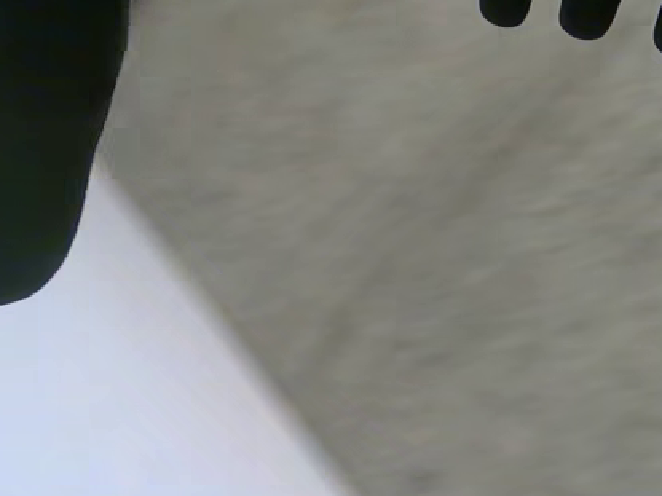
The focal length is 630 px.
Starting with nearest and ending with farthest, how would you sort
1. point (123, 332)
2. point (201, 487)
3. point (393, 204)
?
point (201, 487) → point (123, 332) → point (393, 204)

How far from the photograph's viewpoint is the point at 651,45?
0.631 meters

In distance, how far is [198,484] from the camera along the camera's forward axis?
455mm

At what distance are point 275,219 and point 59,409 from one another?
0.397 m

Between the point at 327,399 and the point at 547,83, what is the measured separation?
16.52 inches

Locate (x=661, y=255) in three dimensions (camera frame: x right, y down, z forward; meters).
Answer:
(0.318, 0.008, 0.578)

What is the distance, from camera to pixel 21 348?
0.431 metres

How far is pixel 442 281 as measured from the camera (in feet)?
2.175

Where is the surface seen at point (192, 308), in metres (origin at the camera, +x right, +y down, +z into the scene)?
(-0.156, 0.069, 0.735)

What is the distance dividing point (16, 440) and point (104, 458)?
0.190 ft

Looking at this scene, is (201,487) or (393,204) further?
(393,204)

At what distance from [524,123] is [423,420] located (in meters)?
0.334

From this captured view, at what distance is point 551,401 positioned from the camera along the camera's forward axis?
23.17 inches

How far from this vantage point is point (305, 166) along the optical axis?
2.523 ft

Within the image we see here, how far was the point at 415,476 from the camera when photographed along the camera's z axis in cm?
62.5

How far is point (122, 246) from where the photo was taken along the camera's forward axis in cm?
71.8

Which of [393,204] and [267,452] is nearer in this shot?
[267,452]

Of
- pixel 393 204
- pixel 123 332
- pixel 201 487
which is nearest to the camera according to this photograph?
pixel 201 487

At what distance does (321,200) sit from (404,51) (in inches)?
8.08

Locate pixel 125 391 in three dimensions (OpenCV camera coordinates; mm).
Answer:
(-151, 106, 480)

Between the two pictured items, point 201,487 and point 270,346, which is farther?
point 270,346

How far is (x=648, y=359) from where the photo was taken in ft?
1.841

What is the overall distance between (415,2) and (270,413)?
510 millimetres
